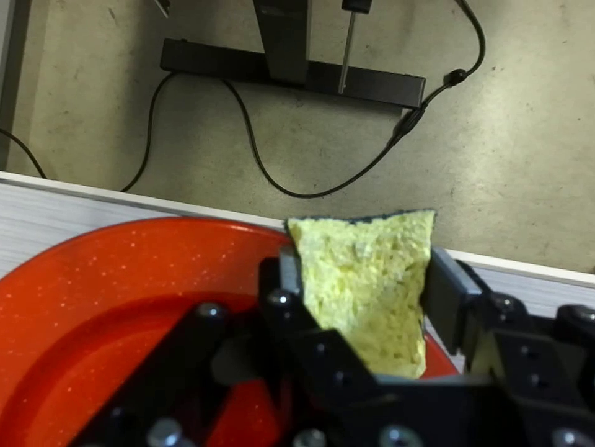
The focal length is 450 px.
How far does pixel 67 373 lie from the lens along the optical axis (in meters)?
0.194

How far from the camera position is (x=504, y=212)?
112.1 centimetres

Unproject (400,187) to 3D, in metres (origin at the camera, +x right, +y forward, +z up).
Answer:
(0.250, 1.122, 0.087)

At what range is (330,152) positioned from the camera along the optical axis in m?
1.119

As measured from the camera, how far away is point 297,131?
3.665 feet

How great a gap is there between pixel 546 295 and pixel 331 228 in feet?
0.367

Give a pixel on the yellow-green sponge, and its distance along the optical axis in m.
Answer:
(364,279), 0.156 m

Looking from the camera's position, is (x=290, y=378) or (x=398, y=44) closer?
(x=290, y=378)

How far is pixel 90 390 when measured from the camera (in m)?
0.195

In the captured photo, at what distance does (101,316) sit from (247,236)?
7.0 cm

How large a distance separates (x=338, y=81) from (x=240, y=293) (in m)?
0.909

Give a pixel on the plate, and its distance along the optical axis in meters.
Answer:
[81, 279], 0.184 meters

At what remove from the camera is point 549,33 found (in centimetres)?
110.8

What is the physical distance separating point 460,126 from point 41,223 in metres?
1.067

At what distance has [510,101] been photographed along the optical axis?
1112mm

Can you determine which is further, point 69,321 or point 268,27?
point 268,27

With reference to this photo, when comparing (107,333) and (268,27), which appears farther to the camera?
(268,27)

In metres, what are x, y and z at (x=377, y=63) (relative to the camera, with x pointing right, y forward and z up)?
(0.191, 1.111, 0.387)

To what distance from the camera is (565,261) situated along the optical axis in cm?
112.3
